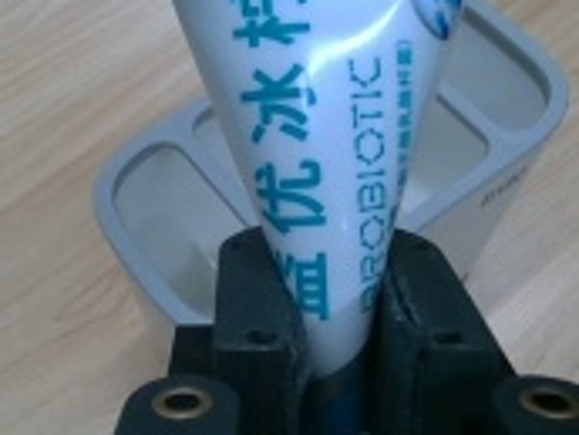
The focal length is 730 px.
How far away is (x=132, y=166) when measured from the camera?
0.223 m

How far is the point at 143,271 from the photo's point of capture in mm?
199

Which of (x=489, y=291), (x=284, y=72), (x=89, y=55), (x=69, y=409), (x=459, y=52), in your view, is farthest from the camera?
(x=89, y=55)

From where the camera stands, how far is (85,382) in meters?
0.298

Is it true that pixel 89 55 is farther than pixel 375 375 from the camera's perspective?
Yes

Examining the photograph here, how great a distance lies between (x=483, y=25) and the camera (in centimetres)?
25.6

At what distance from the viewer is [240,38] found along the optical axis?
0.075 metres

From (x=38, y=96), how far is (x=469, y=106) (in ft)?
0.763

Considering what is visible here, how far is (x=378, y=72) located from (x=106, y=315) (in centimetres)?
25.9

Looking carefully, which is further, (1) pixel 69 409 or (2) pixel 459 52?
(1) pixel 69 409

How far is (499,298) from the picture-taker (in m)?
0.322

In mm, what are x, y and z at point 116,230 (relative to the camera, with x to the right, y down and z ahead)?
(-50, 4, 207)

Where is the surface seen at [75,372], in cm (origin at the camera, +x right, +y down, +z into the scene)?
(-9.0, 6.5, 30.0)

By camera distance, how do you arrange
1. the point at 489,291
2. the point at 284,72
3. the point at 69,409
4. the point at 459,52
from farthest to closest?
the point at 489,291, the point at 69,409, the point at 459,52, the point at 284,72

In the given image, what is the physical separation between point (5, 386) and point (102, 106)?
5.84 inches

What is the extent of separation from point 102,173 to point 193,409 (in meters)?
0.155

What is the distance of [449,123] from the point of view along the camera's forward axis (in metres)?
0.242

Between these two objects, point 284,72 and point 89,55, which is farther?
point 89,55

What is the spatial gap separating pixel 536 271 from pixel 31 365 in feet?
0.733

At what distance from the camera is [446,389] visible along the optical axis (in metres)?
0.078

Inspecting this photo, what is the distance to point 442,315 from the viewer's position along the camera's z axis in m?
0.084

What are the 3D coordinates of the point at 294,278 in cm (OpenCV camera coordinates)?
(0.1, 0.7, 8.8)
